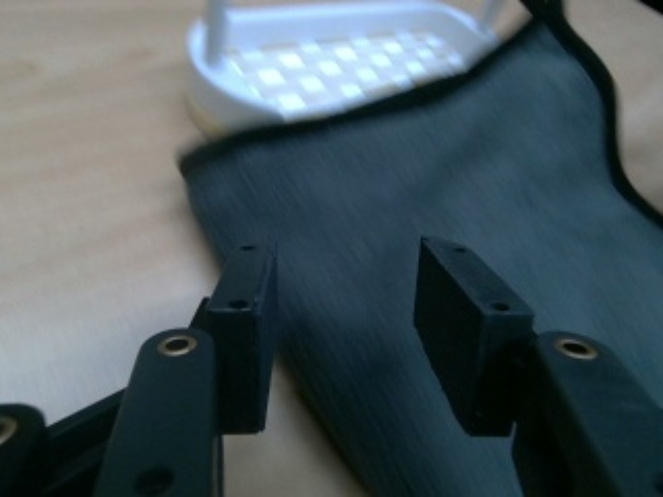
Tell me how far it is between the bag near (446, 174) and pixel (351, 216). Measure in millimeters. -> 52 millimeters
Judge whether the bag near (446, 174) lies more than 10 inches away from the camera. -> Nope
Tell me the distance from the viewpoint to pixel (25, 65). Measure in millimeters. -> 177 millimeters
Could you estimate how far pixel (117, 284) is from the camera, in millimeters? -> 131 millimeters
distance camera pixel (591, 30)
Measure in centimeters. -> 36.3 centimeters
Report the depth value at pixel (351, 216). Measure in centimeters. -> 16.0 centimeters
